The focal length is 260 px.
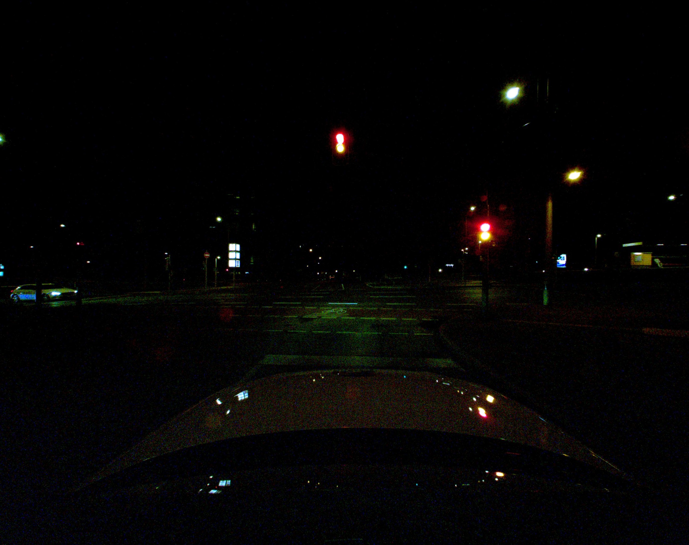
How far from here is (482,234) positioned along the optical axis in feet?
27.8

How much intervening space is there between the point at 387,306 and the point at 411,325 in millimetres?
4136

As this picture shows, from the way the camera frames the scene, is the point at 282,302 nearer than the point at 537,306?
No

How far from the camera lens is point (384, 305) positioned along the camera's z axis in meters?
12.6

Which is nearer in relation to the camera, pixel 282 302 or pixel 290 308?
pixel 290 308

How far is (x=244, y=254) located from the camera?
196ft

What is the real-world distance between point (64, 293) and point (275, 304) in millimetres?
20913

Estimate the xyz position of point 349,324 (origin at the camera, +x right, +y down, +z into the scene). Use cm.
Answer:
(0, 161, 790)

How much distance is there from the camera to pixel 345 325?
771cm

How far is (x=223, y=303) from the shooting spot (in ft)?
45.0

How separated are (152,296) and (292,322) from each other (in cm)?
2036

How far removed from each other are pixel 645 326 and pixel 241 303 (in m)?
14.8

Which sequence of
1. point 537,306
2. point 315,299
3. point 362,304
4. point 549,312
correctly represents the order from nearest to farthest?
point 549,312, point 537,306, point 362,304, point 315,299

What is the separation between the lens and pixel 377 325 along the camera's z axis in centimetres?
779

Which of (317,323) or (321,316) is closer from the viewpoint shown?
(317,323)

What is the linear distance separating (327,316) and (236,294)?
1433 cm

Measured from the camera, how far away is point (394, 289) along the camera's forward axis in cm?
2137

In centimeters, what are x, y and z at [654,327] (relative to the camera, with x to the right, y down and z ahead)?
(723, 133, 612)

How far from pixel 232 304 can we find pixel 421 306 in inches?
365

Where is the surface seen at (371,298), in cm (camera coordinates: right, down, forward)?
(134, 165, 1570)

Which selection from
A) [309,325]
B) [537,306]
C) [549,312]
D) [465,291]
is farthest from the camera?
[465,291]

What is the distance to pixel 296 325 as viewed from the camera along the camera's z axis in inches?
302

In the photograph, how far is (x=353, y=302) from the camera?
13606 millimetres
